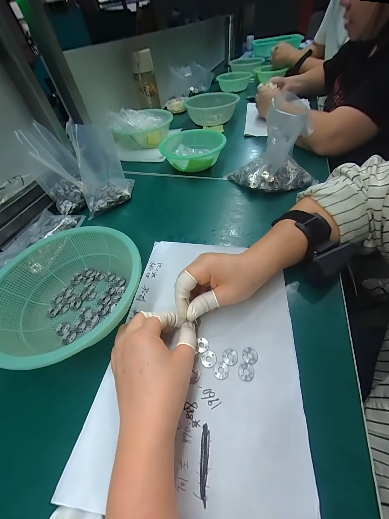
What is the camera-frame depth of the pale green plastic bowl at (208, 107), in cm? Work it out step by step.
Edges: (184, 102), (239, 100)
Real size across the view ≈ 19.7 cm
Apparent size = √((239 - 184)² + (102 - 100)²) = 55 px
Focal length ≈ 200 px
Distance = focal length × real size / apparent size = 200 × 19.7 / 55 = 71.6 cm
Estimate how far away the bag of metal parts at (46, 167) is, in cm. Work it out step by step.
Edges: (18, 129), (79, 209)
Real size across the view ≈ 20.5 cm
Apparent size = √((79 - 18)² + (209 - 129)²) = 101 px
Distance = focal length × real size / apparent size = 200 × 20.5 / 101 = 40.6 cm
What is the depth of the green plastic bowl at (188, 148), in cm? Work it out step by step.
Edges: (158, 147), (224, 146)
Real size across the view ≈ 17.0 cm
Apparent size = √((224 - 158)² + (147 - 146)²) = 66 px
Distance = focal length × real size / apparent size = 200 × 17.0 / 66 = 51.5 cm
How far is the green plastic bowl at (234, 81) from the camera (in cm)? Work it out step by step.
Edges: (216, 79), (250, 79)
Real size across the view ≈ 16.0 cm
Apparent size = 250 - 216 = 34 px
Distance = focal length × real size / apparent size = 200 × 16.0 / 34 = 94.1 cm
